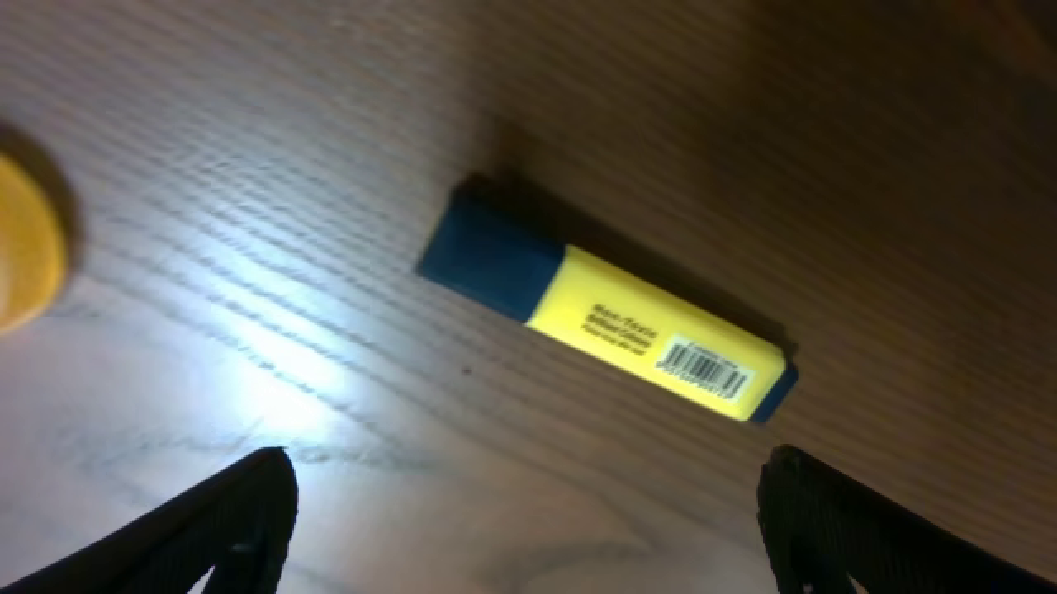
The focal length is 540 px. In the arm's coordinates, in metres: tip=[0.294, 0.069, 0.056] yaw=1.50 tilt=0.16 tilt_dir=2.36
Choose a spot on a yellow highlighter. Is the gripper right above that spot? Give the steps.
Yellow highlighter: at (522, 273)
Spot straight below the gripper: (499, 340)
Error right in the image ≈ 0.005 m
Error up in the image ≈ 0.025 m
Image right, in the arm's axes = (cos(yaw), sin(yaw)) = (cos(1.50), sin(1.50)) = (0.071, 0.997)
Image up, in the arm's axes = (-sin(yaw), cos(yaw)) = (-0.997, 0.071)
Move = error right × image right + error up × image up = 0.005 × (0.071, 0.997) + 0.025 × (-0.997, 0.071) = (-0.025, 0.007) m
Goal = tip + move = (0.294, 0.069) + (-0.025, 0.007) = (0.269, 0.076) m
Length of the move = √((-0.025)² + 0.007²) = 0.026 m
Lined up (within 0.02 m)? 0.026 ≥ 0.02, so no
